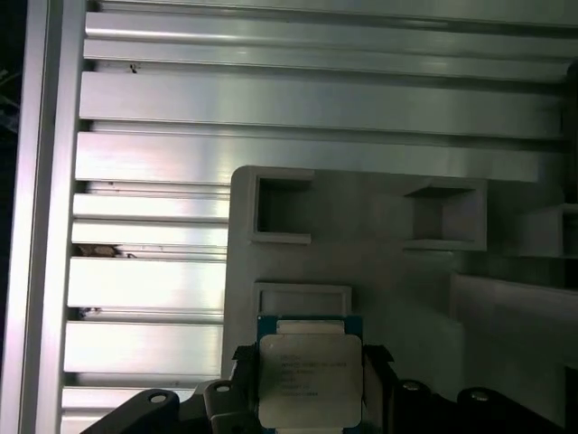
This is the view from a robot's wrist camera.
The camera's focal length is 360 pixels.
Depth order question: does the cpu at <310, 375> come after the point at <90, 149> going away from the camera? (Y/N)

N

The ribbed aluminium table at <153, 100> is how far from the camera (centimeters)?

22.9 cm

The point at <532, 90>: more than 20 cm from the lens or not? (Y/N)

Y

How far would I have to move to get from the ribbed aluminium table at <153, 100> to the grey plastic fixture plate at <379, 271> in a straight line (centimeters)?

18.1 cm

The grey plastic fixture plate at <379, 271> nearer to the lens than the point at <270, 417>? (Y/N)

N

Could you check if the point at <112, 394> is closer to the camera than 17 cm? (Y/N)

N

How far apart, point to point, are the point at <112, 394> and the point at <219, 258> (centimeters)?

10.7 cm

